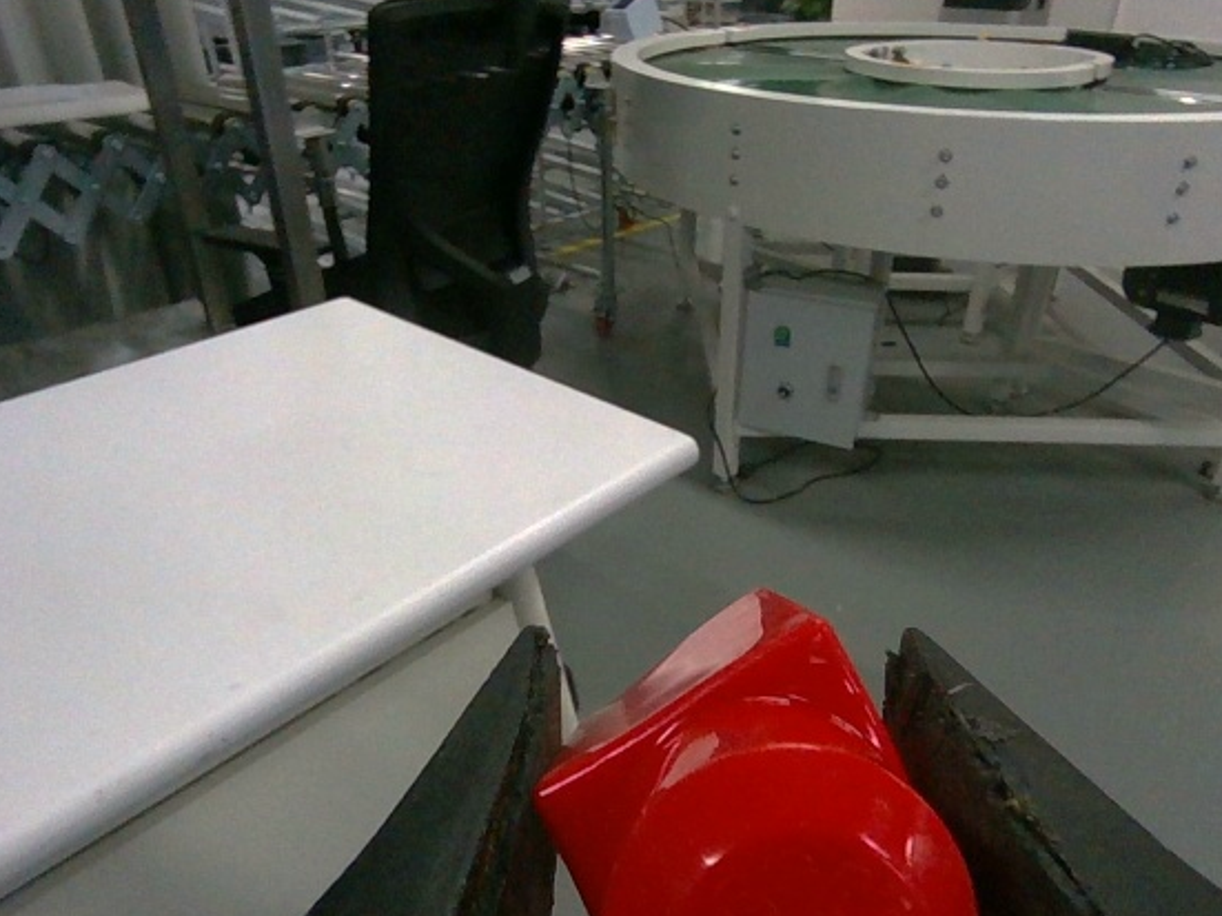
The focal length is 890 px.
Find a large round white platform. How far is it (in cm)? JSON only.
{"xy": [961, 143], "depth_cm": 144.3}
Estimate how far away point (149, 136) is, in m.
1.69
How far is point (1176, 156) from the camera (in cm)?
142.2
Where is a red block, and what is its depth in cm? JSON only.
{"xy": [770, 821], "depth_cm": 6.5}
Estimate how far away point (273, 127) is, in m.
1.17
